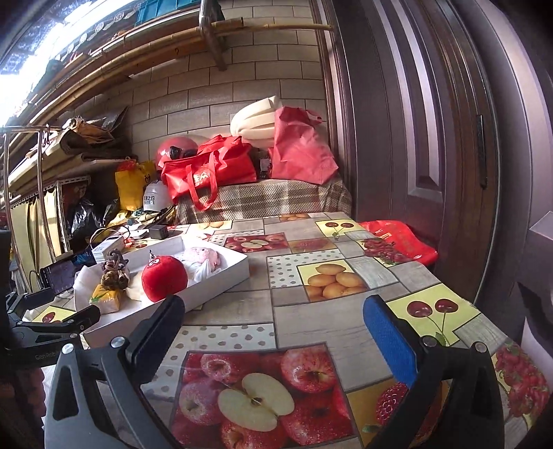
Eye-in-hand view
Question: How far away does the point at 110,337 sit from the point where this was shot? (in cm) Reply in plain English.
Answer: Approximately 18.1 centimeters.

Question: What's the distance from my viewpoint to the point at 215,183? (in cm) Reply in plain English.
Answer: 77.7 centimeters, roughly.

Question: Give the depth of the point at 431,279 relative to the camera. (in cm) Reply in plain English.
Answer: Depth: 28.4 centimeters.

Question: Let me know whether the point at 194,361 is farther from the camera than 30 centimeters. Return a boolean.
Answer: False

